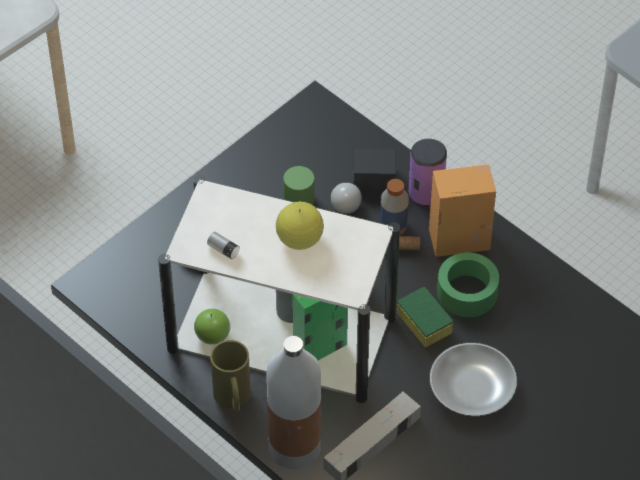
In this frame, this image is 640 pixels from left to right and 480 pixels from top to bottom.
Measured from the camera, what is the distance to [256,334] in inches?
147.06

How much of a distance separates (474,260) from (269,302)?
14.71 inches

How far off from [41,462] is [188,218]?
0.563 meters

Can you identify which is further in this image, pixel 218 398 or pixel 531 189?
pixel 531 189

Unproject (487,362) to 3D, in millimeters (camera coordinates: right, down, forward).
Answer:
(292, 214, 3697)

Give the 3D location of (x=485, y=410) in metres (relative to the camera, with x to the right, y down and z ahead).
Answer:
(0.284, 0.292, 3.633)

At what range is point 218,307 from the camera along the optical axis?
3771 millimetres

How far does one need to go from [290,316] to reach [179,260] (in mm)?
301

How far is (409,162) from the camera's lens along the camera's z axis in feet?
13.065

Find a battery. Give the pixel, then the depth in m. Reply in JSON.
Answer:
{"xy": [223, 245], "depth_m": 3.500}

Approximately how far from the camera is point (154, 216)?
3904mm

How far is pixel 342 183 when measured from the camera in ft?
12.755

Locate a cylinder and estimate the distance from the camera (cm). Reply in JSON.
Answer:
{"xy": [299, 185], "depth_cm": 386.6}

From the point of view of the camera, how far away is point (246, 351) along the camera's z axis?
358.7cm

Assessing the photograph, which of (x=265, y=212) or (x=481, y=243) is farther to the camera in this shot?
(x=481, y=243)

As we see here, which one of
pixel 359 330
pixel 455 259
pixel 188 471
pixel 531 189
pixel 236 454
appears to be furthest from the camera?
pixel 531 189

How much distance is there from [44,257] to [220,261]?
1.263 meters

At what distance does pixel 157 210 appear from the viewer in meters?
3.913

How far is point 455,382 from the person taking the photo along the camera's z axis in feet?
12.070
